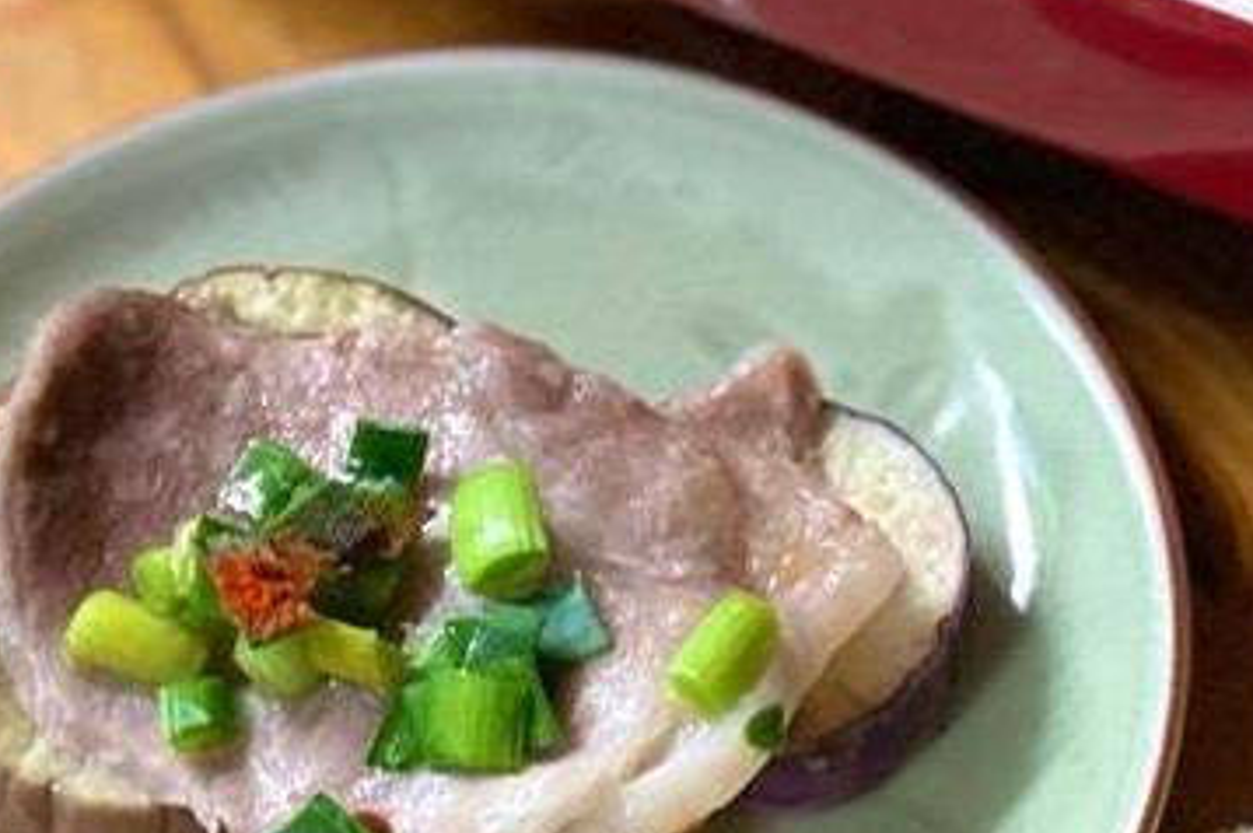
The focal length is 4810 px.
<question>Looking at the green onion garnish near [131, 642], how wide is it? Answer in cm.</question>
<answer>Around 0.8 cm.</answer>
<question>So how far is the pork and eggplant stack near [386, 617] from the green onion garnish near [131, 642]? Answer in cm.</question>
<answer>Around 2.7 cm.</answer>
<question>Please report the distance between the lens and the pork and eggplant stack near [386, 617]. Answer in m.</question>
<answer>Around 0.515 m.</answer>
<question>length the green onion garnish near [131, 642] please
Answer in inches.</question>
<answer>Around 0.6 in.</answer>
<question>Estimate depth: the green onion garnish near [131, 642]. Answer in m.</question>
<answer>Around 0.508 m.</answer>
